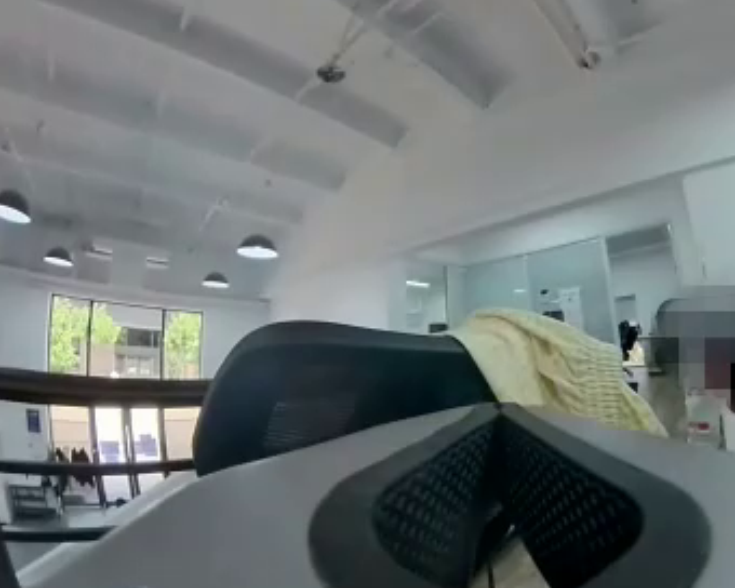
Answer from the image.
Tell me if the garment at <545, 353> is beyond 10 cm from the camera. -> Yes.
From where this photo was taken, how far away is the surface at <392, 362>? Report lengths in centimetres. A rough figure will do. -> Its depth is about 19 cm.
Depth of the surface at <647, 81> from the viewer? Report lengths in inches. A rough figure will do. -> 63 in or so.
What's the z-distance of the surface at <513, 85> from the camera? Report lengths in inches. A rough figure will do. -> Approximately 105 in.
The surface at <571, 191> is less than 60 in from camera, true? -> No.
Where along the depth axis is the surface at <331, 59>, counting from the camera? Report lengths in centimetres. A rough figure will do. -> It's roughly 209 cm from the lens.
